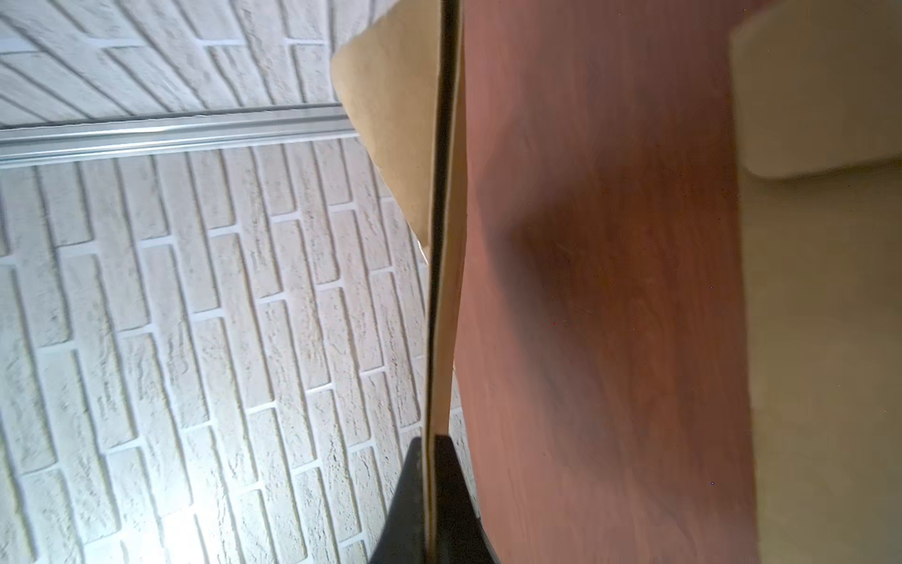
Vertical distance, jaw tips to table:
0.12m.
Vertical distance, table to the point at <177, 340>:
0.39m.
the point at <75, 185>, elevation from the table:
0.47m.
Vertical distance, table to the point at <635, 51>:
0.00m.
